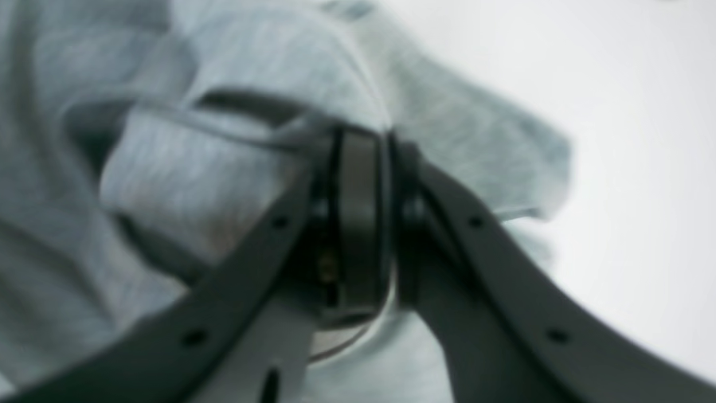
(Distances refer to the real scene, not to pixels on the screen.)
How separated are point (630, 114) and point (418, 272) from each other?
1.115 feet

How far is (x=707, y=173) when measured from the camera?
0.346 meters

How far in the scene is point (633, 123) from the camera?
13.65 inches

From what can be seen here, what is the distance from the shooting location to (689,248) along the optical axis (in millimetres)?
330

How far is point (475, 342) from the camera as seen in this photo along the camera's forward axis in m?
0.072

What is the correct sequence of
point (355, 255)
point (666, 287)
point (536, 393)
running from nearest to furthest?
point (536, 393), point (355, 255), point (666, 287)

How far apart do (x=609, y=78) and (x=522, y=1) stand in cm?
9.9

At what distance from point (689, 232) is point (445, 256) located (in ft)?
1.157

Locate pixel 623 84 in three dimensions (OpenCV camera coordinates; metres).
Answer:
(0.225, -0.099, 0.354)

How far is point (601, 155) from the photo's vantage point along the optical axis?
337 mm

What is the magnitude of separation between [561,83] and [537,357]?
1.136ft

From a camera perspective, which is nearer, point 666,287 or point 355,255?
point 355,255

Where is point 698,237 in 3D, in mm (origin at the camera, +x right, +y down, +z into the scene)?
(271, 29, 333)

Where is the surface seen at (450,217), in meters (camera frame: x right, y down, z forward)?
(0.018, 0.003, 0.084)

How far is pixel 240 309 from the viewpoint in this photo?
65mm

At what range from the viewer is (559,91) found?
1.129 ft

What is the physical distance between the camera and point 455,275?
3.07 inches

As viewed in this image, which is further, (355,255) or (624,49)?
(624,49)

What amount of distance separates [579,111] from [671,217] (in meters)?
0.110

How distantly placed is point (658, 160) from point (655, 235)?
0.063 m

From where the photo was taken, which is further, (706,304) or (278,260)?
(706,304)

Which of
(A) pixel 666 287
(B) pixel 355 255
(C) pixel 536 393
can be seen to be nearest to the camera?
(C) pixel 536 393

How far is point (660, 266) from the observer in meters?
0.324
